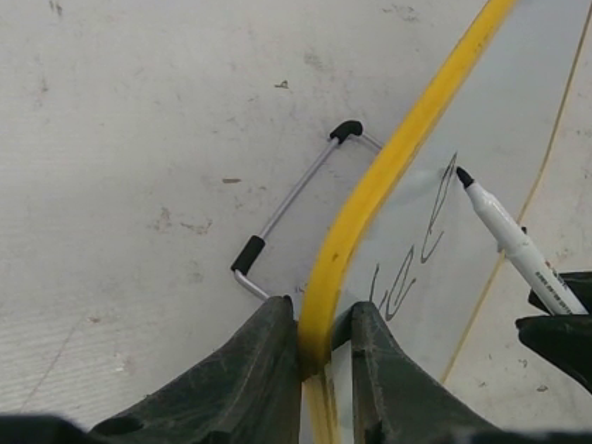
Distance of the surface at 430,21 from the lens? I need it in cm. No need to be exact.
55 cm
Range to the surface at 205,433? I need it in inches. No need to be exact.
3 in
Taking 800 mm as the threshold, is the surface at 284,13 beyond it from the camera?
no
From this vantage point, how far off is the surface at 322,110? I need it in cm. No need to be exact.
46 cm
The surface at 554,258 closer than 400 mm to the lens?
no
